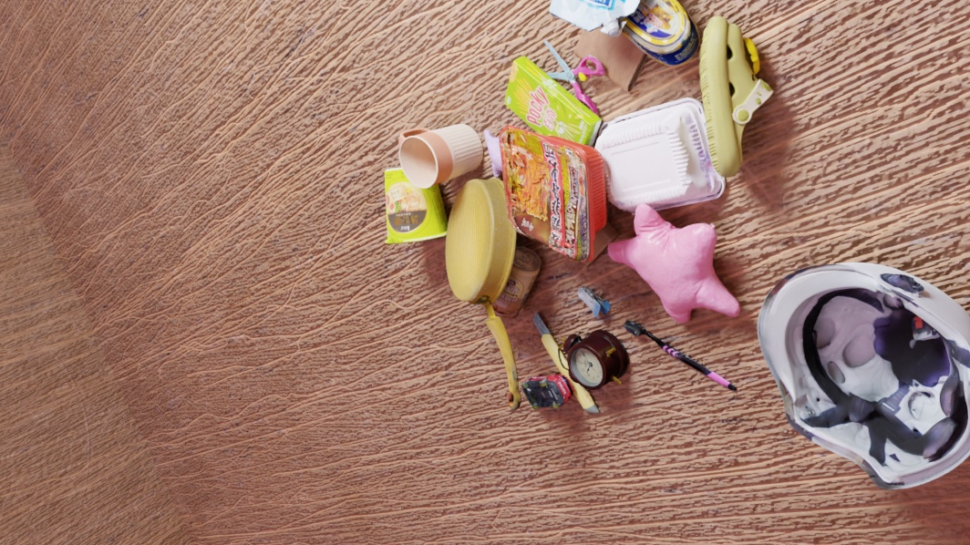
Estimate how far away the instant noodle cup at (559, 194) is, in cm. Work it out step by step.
Edges: (503, 128), (592, 260)
Physical size across the line of sight ≈ 21.8 cm
Size in pixels = √((592 - 503)² + (260 - 128)²) = 159 px
Focal length ≈ 840 px
Depth = focal length × physical size / size in pixels = 840 × 21.8 / 159 = 115.2 cm
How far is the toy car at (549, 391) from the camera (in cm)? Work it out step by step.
Edges: (521, 390), (571, 390)
Physical size across the line of sight ≈ 8.1 cm
Size in pixels = 571 - 521 = 50 px
Depth = focal length × physical size / size in pixels = 840 × 8.1 / 50 = 136.1 cm
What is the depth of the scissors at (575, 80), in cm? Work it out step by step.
Edges: (544, 39), (599, 116)
Physical size across the line of sight ≈ 13.2 cm
Size in pixels = √((599 - 544)² + (116 - 39)²) = 95 px
Depth = focal length × physical size / size in pixels = 840 × 13.2 / 95 = 116.7 cm
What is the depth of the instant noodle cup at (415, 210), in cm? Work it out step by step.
Edges: (398, 167), (398, 243)
Physical size across the line of sight ≈ 12.7 cm
Size in pixels = 243 - 167 = 76 px
Depth = focal length × physical size / size in pixels = 840 × 12.7 / 76 = 140.4 cm
